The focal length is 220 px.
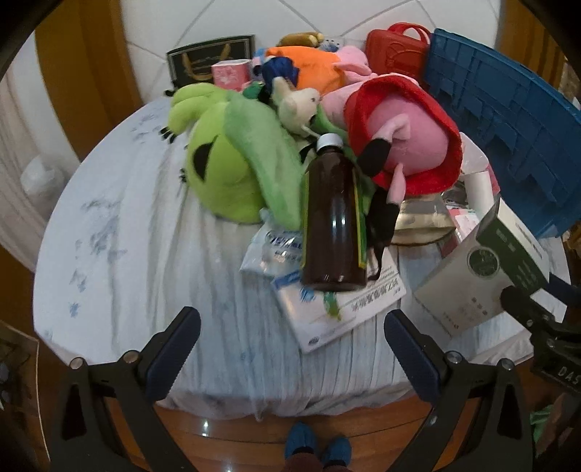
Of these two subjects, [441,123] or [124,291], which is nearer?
[441,123]

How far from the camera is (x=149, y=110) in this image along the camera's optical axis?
0.52 m

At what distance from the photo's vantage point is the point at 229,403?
167mm

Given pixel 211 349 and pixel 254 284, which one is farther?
pixel 254 284

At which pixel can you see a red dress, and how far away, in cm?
(403,134), 13.6 cm

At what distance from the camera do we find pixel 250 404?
0.549 ft

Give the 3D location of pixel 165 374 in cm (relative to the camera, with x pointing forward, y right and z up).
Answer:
(6.5, -4.7, -4.8)

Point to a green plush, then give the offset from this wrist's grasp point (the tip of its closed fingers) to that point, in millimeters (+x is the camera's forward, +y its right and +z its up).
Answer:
(225, 163), offset (39, -52, 102)

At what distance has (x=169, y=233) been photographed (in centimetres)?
25.5

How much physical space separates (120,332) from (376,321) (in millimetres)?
279

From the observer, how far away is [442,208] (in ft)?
0.70

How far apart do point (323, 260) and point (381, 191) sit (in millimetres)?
82

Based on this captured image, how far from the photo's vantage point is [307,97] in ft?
0.55

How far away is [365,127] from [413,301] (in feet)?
0.60

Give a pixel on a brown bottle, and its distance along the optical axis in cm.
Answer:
(332, 218), 14.6 cm

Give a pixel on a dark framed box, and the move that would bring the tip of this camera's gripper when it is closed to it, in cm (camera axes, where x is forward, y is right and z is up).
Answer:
(207,62), offset (27.5, -21.5, 51.5)

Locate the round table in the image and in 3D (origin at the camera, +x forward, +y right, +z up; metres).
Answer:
(120,254), at (0.238, -0.228, -0.011)

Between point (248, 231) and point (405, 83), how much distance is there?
0.22 meters

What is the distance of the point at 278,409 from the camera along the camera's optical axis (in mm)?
182

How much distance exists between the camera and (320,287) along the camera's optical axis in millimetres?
148

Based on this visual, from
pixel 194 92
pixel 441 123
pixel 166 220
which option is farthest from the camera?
pixel 166 220

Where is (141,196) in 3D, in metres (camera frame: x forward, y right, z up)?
(0.293, -0.236, 0.078)
